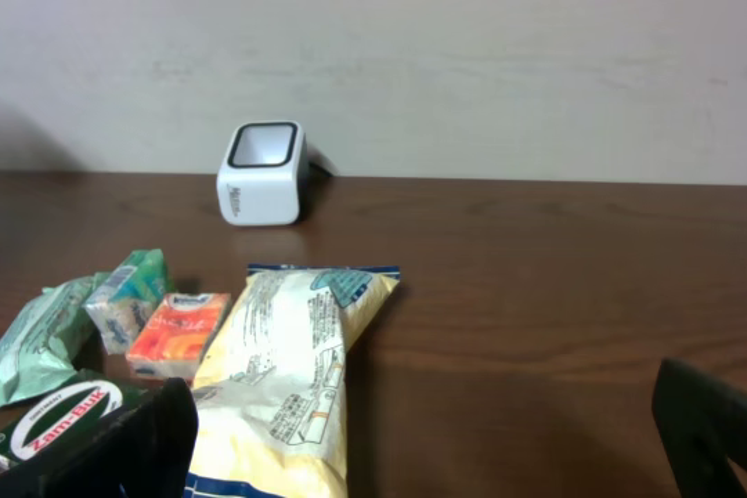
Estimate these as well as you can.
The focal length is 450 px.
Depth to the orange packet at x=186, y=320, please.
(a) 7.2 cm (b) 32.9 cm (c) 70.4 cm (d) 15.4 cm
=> (b) 32.9 cm
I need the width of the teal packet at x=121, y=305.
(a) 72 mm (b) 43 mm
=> (b) 43 mm
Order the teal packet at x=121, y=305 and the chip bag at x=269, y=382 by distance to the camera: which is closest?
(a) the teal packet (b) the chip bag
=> (b) the chip bag
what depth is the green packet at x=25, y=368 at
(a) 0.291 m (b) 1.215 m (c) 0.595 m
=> (a) 0.291 m
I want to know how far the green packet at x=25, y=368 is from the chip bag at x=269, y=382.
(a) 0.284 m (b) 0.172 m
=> (b) 0.172 m
